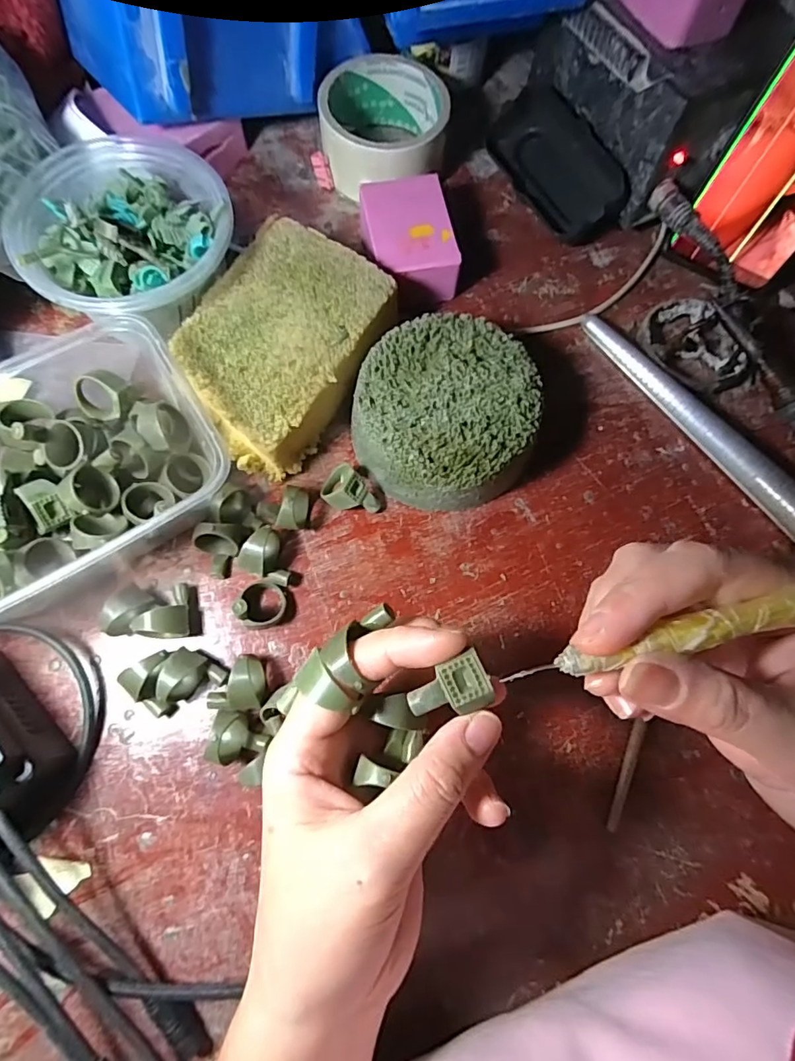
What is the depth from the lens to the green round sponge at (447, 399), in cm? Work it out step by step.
Edge pixels: (447, 312), (447, 511)
True span across the line of sight ≈ 11.5 cm
Span in pixels = 511 − 312 = 199 px
Focal length ≈ 500 px
Distance = focal length × true span / span in pixels = 500 × 11.5 / 199 = 28.9 cm
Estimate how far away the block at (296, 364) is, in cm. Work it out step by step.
Edge pixels: (362, 256), (233, 460)
True span across the line of sight ≈ 14.4 cm
Span in pixels = √((362 − 233)² + (460 − 256)²) = 241 px
Distance = focal length × true span / span in pixels = 500 × 14.4 / 241 = 29.9 cm
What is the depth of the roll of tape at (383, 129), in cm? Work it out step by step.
Edge pixels: (357, 57), (356, 203)
True span across the line of sight ≈ 10.1 cm
Span in pixels = √((357 − 356)² + (203 − 57)²) = 146 px
Distance = focal length × true span / span in pixels = 500 × 10.1 / 146 = 34.6 cm
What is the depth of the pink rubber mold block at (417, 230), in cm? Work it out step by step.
Edge pixels: (436, 174), (436, 300)
True span across the line of sight ≈ 8.3 cm
Span in pixels = 300 − 174 = 126 px
Distance = focal length × true span / span in pixels = 500 × 8.3 / 126 = 32.9 cm
